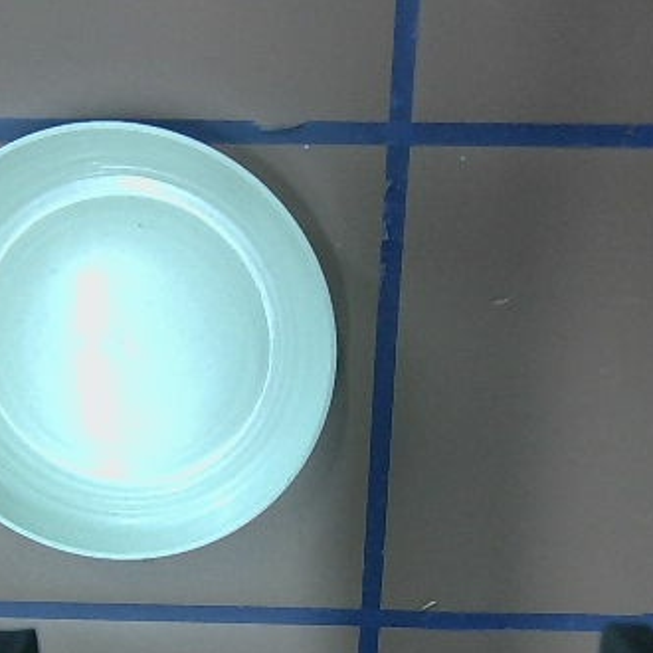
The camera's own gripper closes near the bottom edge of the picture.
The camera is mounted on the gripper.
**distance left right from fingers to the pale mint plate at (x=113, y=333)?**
Left by 3.2 inches

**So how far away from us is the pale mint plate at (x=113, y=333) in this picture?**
16.8 inches

